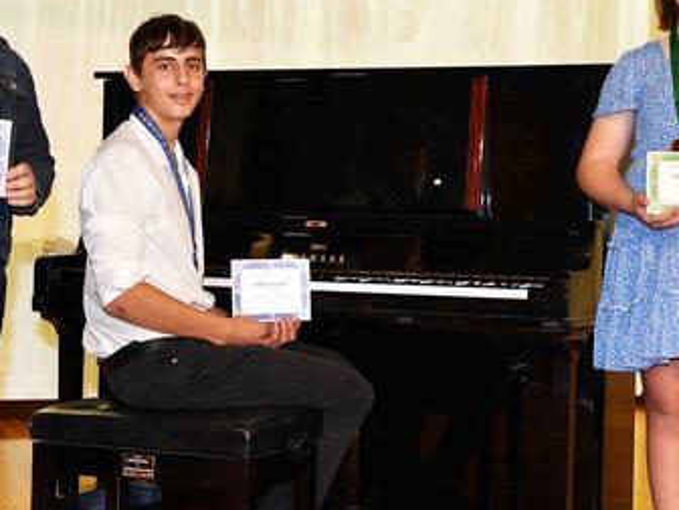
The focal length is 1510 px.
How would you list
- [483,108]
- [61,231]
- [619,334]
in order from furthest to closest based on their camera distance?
[61,231]
[483,108]
[619,334]

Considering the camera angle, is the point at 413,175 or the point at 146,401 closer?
the point at 146,401

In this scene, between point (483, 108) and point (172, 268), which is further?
point (483, 108)

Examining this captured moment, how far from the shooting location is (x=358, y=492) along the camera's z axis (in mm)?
4298

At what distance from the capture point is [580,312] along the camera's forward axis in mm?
3738

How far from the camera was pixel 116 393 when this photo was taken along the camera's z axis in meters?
3.58

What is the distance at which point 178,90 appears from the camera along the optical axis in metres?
3.67

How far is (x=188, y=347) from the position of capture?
3477 mm

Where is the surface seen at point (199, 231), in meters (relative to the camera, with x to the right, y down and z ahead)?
(-0.35, -0.06, 3.75)

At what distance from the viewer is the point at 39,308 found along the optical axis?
4401mm

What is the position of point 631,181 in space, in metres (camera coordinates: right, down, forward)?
(0.68, -0.17, 3.45)

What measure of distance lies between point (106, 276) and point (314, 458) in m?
0.65

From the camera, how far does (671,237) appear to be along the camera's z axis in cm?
335

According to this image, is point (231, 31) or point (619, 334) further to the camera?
point (231, 31)

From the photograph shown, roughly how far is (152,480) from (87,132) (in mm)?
4044

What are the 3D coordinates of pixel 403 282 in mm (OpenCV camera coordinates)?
(164, 70, 3881)

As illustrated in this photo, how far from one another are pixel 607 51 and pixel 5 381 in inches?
135

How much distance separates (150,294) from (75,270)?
917mm

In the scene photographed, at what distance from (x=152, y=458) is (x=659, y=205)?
4.15 ft

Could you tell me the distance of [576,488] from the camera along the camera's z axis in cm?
404

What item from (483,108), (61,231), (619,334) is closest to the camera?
(619,334)

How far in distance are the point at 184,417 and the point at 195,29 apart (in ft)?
3.21

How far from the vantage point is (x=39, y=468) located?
3583 mm
